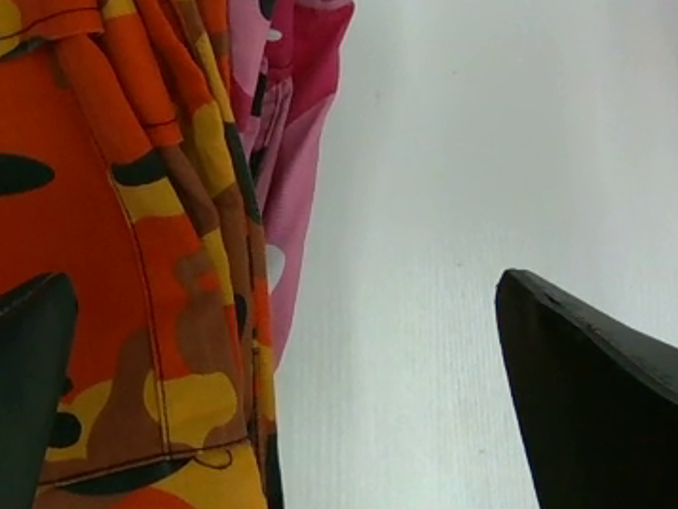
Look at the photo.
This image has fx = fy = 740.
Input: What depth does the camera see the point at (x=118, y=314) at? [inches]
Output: 10.1 in, roughly.
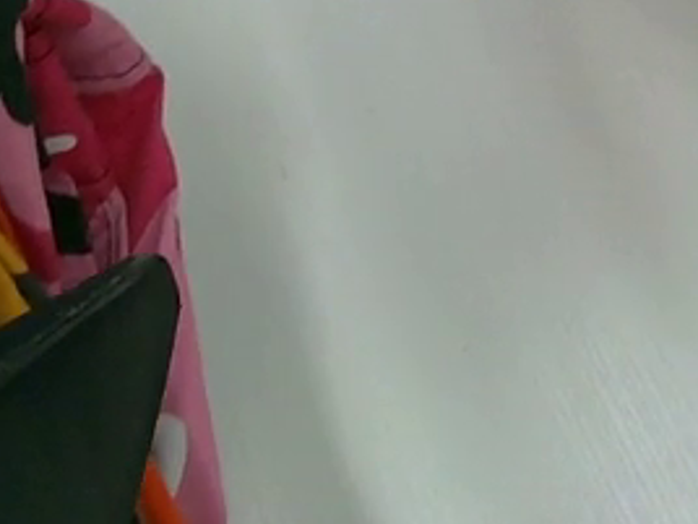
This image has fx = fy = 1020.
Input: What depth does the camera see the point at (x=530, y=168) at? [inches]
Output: 19.8 in, roughly.
